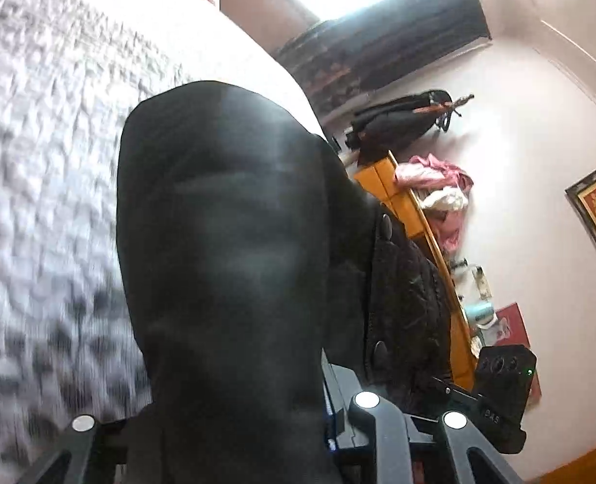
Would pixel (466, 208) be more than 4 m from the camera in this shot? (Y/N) N
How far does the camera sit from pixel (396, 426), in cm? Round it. 7 cm
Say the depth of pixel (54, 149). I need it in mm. 170 mm
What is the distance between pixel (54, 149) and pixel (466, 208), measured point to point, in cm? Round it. 294 cm
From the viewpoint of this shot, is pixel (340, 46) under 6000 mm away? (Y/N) Y
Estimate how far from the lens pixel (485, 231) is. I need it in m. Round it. 2.33 m
